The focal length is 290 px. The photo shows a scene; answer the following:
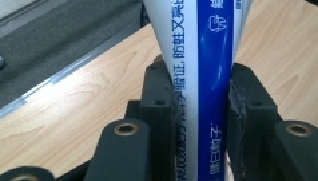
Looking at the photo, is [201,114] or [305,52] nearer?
[201,114]

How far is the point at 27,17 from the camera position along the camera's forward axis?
57.61 inches

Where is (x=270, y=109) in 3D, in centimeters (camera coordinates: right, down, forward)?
(3.1, 0.5, 7.9)

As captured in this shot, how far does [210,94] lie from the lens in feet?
0.30

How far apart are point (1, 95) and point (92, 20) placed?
52.7cm

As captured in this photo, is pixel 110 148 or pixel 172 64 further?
pixel 172 64

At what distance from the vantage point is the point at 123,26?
4.551ft

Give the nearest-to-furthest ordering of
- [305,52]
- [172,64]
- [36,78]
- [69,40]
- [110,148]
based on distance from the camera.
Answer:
[110,148] < [172,64] < [305,52] < [36,78] < [69,40]

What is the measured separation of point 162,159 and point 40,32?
1.45 m

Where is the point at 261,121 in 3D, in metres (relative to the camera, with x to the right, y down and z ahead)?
(0.029, 0.009, 0.079)

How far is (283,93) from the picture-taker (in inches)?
13.59

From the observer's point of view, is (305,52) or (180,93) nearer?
(180,93)

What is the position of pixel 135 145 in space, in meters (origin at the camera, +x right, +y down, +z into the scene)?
(-0.005, 0.013, 0.070)

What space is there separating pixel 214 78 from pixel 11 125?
324 millimetres

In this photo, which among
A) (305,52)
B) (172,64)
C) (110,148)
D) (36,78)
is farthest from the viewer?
(36,78)

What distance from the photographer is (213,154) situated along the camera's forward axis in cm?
9.5

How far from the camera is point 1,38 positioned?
54.65 inches

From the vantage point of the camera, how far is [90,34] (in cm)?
136.6

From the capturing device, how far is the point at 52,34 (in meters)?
1.38

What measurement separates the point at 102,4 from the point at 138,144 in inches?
59.72

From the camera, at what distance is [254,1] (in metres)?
0.46

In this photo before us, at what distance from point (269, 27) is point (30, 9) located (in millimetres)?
1388
